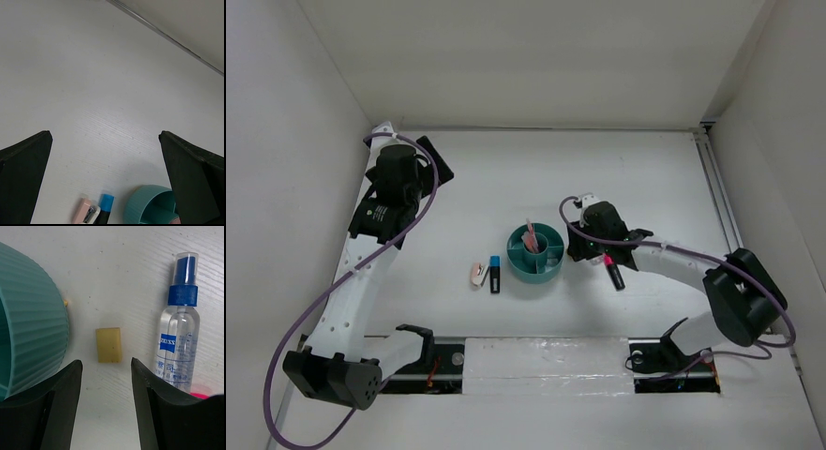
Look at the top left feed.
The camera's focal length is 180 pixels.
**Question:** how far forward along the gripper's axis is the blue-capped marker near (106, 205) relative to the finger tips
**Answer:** 15 millimetres

